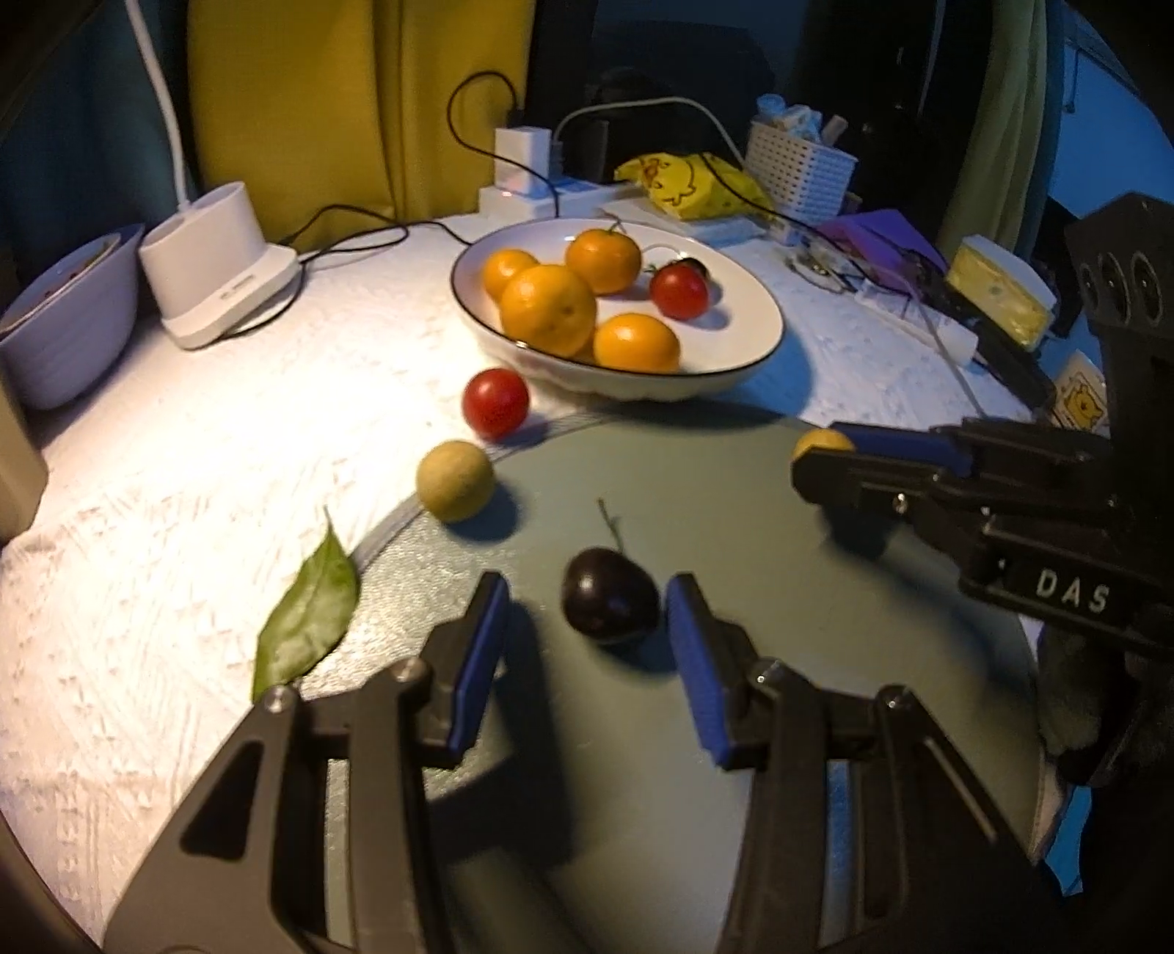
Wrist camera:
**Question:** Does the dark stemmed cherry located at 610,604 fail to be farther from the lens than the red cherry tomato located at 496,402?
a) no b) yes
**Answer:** b)

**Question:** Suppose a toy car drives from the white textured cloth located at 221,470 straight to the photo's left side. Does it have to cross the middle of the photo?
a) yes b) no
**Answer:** b)

